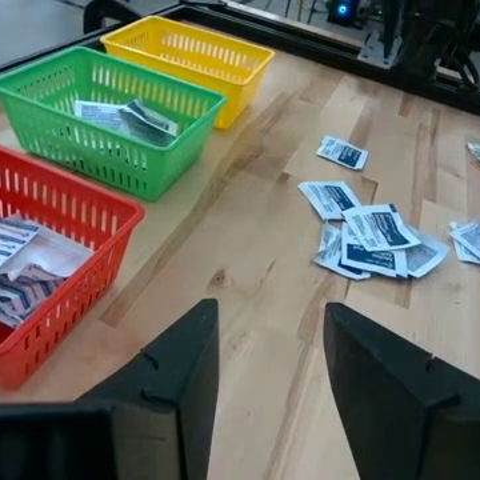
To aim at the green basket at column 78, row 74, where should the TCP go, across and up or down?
Left 15.6 cm / up 6.7 cm.
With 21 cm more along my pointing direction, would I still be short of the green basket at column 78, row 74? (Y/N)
Y.
